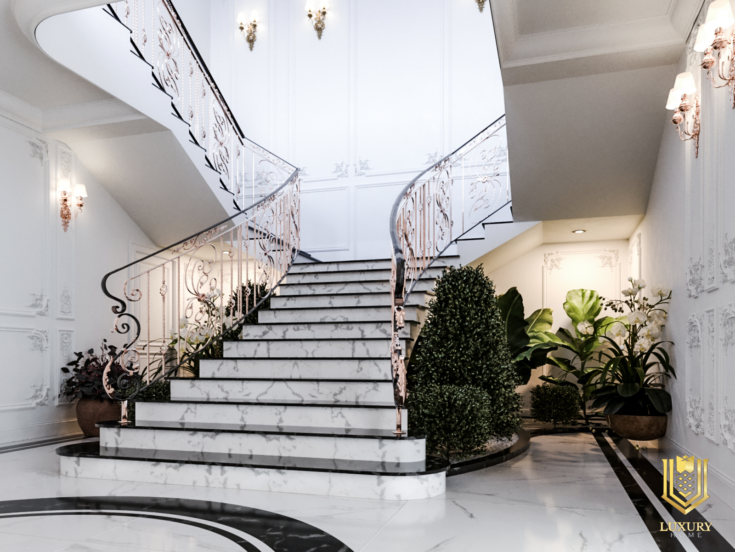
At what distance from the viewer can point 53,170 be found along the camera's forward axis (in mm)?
5848

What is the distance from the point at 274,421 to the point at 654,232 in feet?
13.2

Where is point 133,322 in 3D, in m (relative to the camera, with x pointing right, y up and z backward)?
(-2.64, -0.52, -6.59)

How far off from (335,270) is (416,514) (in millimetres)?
3714

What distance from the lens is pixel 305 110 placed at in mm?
8359

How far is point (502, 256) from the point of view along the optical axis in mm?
7168

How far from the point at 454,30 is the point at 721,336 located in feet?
19.2

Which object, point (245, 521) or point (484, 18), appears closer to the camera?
point (245, 521)

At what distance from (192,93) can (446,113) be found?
335cm

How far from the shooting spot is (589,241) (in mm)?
7602

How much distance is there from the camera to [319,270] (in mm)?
6457

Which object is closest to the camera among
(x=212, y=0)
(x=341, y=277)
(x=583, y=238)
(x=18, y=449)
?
(x=18, y=449)

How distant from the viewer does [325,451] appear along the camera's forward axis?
3590mm

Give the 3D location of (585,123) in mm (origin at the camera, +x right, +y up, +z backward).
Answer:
(1837, 1279, -4922)

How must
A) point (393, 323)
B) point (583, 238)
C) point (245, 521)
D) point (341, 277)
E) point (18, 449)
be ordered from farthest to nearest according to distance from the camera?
point (583, 238) → point (341, 277) → point (18, 449) → point (393, 323) → point (245, 521)

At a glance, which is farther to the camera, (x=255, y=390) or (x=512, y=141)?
(x=512, y=141)

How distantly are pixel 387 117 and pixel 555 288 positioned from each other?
3225 mm

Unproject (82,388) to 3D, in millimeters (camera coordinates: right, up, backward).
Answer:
(-2711, -1073, -5555)

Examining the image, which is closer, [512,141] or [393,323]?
[393,323]

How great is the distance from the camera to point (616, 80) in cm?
441

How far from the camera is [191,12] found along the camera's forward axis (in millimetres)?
8289

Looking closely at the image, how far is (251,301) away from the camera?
5934 mm

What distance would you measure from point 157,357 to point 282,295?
280 cm
